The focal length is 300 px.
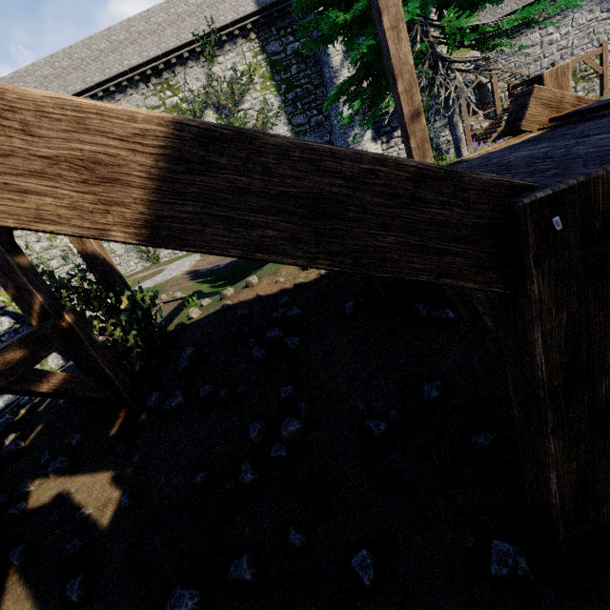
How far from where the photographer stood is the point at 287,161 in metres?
1.23

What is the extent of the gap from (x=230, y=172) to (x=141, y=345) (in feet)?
18.4

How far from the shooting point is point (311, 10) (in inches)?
286

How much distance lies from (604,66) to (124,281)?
2895 centimetres

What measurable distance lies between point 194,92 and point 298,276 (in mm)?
24445

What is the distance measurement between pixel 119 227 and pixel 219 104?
89.6 ft

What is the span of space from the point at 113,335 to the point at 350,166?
610cm

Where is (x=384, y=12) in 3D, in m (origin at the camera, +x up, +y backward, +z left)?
(4.39, -4.58, -1.20)

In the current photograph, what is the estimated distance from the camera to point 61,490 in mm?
4496

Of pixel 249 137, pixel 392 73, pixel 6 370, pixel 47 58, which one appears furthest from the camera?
pixel 47 58

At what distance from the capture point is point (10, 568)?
3.72m

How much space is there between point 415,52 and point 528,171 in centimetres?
690

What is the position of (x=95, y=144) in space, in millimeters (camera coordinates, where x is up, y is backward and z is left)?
(609, -1157, 794)

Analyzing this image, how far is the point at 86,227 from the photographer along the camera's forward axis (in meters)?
1.26

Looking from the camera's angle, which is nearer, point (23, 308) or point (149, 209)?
point (149, 209)

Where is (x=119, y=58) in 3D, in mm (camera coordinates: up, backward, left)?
(17595, -21781, 13239)

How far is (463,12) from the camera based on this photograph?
23.0 feet

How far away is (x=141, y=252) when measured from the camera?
87.9 ft

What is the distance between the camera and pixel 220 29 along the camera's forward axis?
2167cm

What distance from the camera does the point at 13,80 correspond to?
21.7 m

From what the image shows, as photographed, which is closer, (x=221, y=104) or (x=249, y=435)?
(x=249, y=435)

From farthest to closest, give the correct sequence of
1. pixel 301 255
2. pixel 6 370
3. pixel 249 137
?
pixel 6 370
pixel 301 255
pixel 249 137
